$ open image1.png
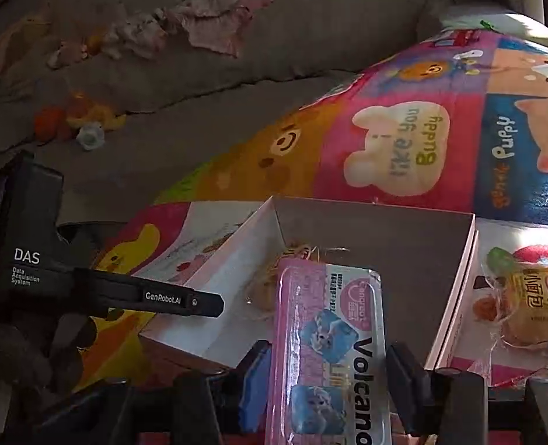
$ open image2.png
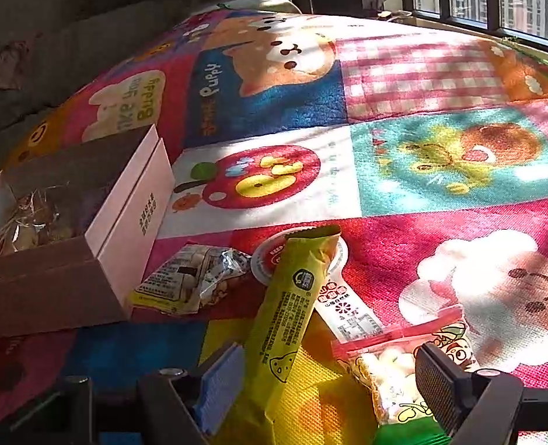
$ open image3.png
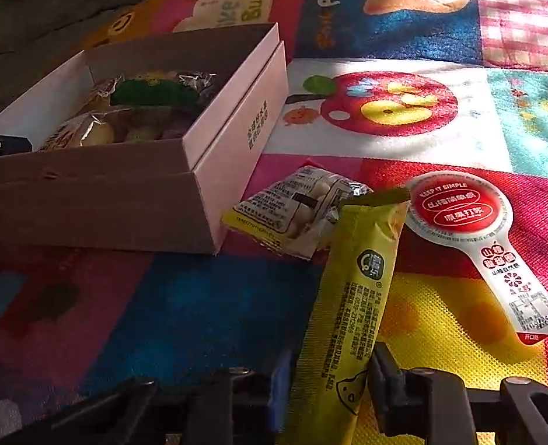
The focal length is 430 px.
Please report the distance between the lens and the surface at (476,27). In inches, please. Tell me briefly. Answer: Roughly 15.7 in from the viewpoint.
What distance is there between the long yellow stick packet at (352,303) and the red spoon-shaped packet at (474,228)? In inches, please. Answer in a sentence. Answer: I'd say 4.0 in.
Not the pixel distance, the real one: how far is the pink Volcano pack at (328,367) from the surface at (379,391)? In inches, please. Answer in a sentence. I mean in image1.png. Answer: The distance is about 0.7 in.
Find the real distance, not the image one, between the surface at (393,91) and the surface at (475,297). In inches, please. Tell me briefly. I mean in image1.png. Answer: Roughly 14.1 in in a straight line.
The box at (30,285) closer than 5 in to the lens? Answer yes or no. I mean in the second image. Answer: No
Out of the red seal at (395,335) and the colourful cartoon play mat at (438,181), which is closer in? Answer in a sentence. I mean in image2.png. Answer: It's the red seal.
